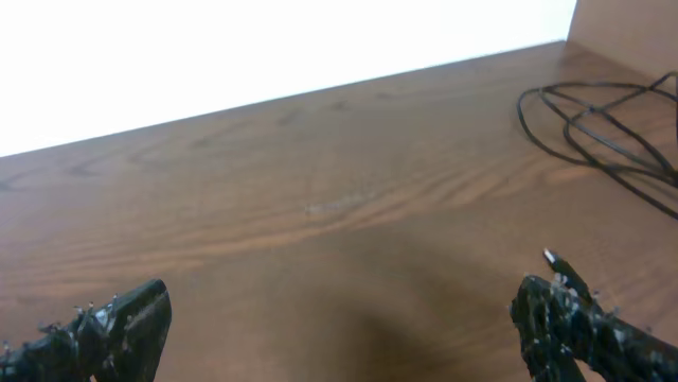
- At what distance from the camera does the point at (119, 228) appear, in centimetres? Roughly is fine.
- About 41cm from the camera.
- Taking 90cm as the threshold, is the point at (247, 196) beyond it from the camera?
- No.
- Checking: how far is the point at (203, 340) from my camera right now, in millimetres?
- The camera is 290mm from the point at (203, 340).
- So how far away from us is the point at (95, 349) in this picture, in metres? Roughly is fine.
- The point at (95, 349) sits about 0.07m away.
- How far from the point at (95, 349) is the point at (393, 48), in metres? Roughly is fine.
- I get 0.63m.
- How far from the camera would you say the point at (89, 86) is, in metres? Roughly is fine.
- I'd estimate 0.55m.
